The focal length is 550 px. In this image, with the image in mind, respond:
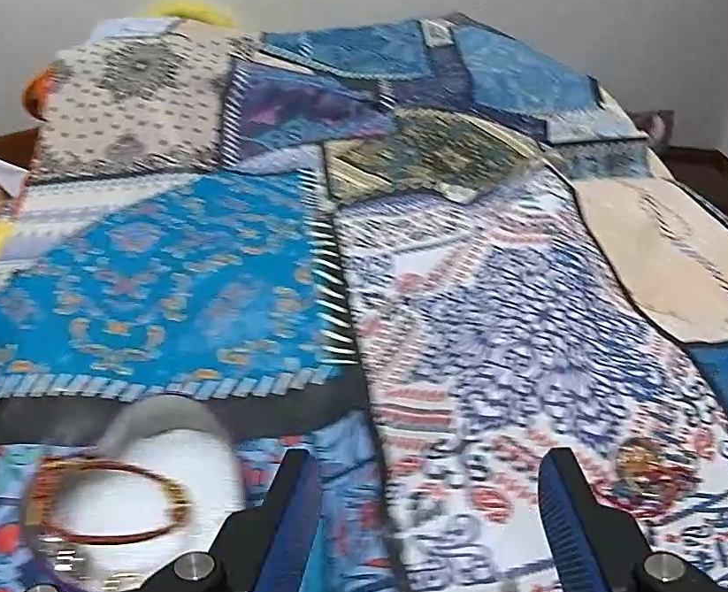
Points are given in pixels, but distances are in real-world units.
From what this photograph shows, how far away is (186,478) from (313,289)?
0.461 feet

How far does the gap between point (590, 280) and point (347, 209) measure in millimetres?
169

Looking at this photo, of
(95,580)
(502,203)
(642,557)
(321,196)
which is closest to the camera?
(642,557)

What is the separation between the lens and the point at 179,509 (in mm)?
190

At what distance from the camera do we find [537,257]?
28.2 centimetres

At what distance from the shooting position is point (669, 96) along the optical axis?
1.74m

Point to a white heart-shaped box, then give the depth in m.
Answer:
[167, 465], 0.208 m

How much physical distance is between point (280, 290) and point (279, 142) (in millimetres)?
354

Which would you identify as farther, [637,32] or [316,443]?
[637,32]

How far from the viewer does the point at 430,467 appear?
19.4 centimetres

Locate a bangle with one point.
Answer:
[112, 500]

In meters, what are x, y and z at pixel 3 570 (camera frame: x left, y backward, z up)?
(0.163, -0.177, -0.115)

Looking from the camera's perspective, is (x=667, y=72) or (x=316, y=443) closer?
(x=316, y=443)

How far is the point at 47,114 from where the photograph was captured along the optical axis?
0.53m

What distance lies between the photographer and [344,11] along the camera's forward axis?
1357 mm

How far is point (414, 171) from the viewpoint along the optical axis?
0.46 m

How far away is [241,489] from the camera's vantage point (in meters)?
0.20

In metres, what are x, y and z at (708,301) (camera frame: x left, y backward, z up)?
(-0.219, -0.299, -0.001)

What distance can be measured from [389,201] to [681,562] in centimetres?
32.7
